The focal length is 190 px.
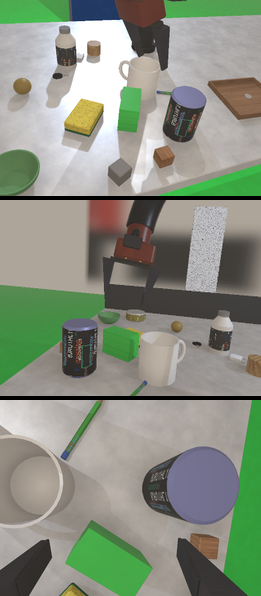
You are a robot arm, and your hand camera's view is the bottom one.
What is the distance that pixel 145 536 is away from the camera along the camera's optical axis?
27.9 centimetres

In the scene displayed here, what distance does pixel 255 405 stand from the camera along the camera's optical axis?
3.464 feet

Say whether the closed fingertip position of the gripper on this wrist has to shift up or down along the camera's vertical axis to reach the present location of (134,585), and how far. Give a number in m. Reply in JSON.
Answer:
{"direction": "down", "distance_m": 0.066}

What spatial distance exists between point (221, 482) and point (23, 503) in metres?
0.236

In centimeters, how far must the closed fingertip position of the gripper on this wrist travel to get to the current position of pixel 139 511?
15.7

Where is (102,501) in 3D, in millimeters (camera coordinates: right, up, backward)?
(-40, -5, -268)

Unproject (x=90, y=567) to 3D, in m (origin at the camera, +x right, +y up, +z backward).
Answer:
(-0.044, -0.074, -0.203)

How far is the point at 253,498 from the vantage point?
1.066m

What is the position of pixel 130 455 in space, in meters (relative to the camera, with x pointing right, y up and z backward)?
(-0.001, 0.062, -0.273)

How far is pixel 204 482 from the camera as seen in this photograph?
0.174m

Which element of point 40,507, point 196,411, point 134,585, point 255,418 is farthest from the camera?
point 255,418

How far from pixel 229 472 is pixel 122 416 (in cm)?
16.7

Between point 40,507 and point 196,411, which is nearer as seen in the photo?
point 40,507

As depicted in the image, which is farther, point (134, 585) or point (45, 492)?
point (45, 492)

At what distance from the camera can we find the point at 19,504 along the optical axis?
0.809 feet

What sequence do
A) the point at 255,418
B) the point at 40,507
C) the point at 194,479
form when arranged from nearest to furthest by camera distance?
1. the point at 194,479
2. the point at 40,507
3. the point at 255,418

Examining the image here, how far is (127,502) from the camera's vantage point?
274 millimetres

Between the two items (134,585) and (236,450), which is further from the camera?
(236,450)

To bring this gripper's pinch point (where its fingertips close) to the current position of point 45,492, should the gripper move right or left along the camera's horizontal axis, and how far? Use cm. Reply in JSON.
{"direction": "left", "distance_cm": 10.2}

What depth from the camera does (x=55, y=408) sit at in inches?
10.03

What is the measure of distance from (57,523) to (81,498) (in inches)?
1.84

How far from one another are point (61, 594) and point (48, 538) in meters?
0.078

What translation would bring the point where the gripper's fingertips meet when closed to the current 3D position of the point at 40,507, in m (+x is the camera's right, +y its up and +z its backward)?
(-0.109, 0.019, -0.128)

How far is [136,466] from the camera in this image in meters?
0.275

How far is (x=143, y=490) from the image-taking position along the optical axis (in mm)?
264

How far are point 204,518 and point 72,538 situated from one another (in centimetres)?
17.7

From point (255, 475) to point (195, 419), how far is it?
3.236 ft
